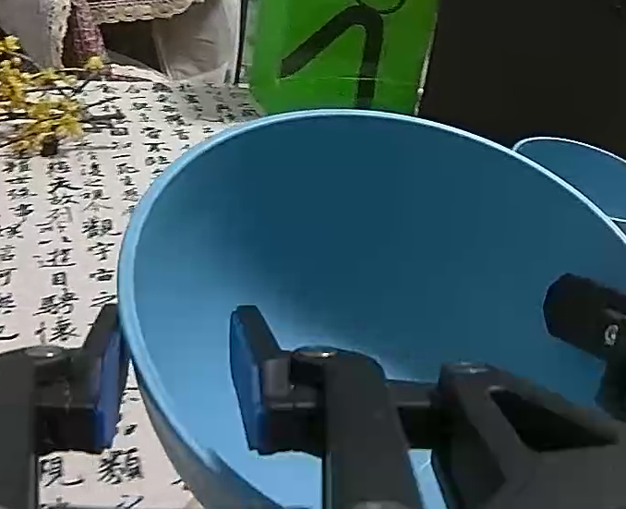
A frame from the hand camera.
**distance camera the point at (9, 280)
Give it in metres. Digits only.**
0.445

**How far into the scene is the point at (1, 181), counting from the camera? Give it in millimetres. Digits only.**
548

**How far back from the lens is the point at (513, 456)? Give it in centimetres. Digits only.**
7.9

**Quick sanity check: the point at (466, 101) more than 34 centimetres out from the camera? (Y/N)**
Y.

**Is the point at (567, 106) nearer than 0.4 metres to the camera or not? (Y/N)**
N.

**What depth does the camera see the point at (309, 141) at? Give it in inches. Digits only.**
8.6

